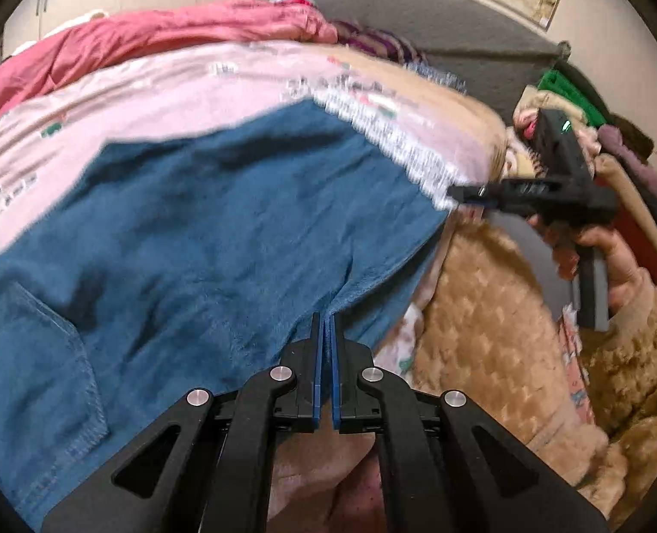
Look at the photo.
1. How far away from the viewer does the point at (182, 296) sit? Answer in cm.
10.8 centimetres
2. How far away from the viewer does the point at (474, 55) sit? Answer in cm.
83.3 centimetres
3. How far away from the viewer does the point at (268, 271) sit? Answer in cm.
13.4 centimetres
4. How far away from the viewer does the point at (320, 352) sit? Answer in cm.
9.2 centimetres
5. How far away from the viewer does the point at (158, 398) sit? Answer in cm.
8.7 centimetres
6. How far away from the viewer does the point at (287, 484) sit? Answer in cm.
9.5 centimetres
